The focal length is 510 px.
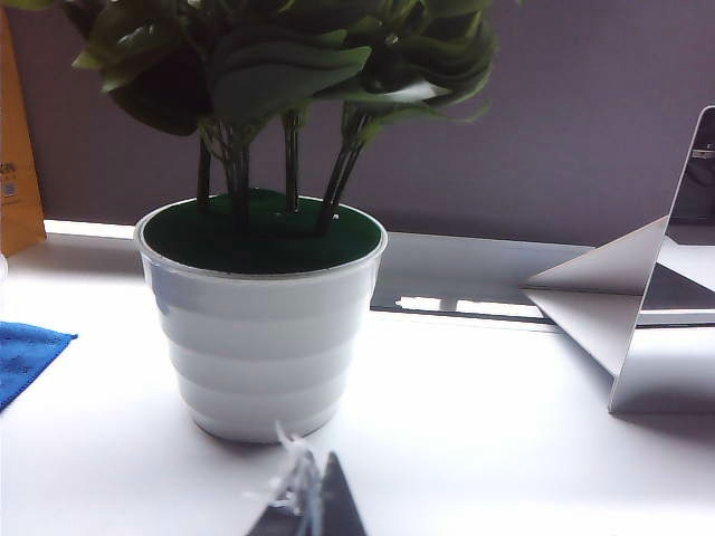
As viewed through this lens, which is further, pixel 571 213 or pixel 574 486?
pixel 571 213

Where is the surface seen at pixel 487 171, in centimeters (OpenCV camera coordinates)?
(14.0, -11.4, 58.9)

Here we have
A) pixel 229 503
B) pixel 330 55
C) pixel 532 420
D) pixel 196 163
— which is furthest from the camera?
pixel 196 163

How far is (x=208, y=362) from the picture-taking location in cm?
30.4

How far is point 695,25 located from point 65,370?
2.206 feet

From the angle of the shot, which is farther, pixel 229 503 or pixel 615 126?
pixel 615 126

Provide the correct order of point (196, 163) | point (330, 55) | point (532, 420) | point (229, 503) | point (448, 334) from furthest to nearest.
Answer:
point (196, 163) > point (448, 334) > point (532, 420) > point (229, 503) > point (330, 55)

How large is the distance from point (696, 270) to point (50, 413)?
1.472 feet

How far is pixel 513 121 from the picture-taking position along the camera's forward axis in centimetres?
56.7

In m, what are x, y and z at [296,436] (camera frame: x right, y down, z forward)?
(-0.047, 0.112, 0.341)

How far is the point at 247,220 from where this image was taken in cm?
32.8

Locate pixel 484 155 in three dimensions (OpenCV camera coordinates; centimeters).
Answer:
(13.5, -13.0, 58.2)

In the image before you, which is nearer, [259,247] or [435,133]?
[259,247]

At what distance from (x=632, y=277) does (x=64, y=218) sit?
2.170 ft

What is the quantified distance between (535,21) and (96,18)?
44.4 centimetres

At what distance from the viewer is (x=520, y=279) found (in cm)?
60.0

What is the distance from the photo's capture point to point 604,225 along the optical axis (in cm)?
61.0

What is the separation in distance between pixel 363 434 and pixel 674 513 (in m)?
0.20

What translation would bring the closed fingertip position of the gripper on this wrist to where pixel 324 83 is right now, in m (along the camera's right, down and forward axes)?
(-0.009, -0.116, 0.119)

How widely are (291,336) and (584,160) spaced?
1.444ft

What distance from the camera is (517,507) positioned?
304 mm

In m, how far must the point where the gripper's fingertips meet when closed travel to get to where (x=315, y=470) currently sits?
0.24

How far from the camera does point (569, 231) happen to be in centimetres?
61.5

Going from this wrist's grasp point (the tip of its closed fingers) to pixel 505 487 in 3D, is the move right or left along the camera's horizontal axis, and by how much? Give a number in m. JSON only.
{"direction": "right", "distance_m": 0.095}

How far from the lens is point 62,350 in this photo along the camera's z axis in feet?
1.38

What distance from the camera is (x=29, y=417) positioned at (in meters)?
0.35

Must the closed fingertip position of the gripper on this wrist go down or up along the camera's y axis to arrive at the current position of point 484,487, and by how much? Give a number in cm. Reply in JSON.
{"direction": "down", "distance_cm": 9.8}
